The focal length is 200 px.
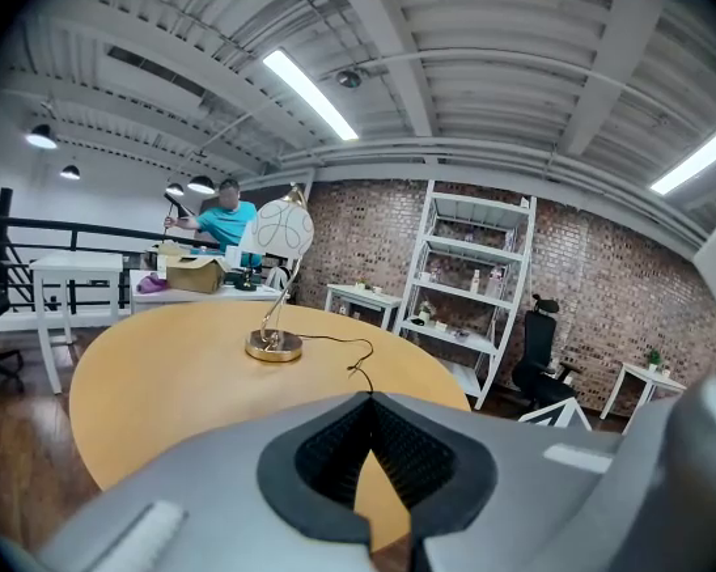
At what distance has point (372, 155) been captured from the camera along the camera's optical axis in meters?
2.412

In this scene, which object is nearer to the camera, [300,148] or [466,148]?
[466,148]

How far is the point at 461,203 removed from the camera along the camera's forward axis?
165.3cm

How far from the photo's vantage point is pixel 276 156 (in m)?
3.074

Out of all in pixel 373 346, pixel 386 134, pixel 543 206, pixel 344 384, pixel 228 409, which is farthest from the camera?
pixel 386 134

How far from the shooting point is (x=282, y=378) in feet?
1.244

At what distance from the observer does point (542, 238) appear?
66.80 inches

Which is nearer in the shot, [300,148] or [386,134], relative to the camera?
[386,134]

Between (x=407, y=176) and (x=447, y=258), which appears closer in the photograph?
(x=447, y=258)

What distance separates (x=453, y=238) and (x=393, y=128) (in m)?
1.706

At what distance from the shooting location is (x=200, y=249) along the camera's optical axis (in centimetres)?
133.0

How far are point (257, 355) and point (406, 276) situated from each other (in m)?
2.241

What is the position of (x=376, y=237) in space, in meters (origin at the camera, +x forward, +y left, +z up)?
(2.682, -0.249, 0.672)

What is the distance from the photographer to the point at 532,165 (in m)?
1.496

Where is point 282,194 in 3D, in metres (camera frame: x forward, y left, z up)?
(3.667, 1.524, 1.836)

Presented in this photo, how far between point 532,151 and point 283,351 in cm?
254.0

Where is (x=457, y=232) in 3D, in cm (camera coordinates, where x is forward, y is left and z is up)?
(215.8, -117.8, 65.2)

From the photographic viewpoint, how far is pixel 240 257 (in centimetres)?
150.8

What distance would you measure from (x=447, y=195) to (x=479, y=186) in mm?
869

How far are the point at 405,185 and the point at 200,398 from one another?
9.528 feet

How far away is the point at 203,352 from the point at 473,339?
197.8cm

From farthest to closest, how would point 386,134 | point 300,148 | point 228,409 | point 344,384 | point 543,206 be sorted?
point 300,148 → point 386,134 → point 543,206 → point 344,384 → point 228,409

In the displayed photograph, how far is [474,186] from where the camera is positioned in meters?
2.064
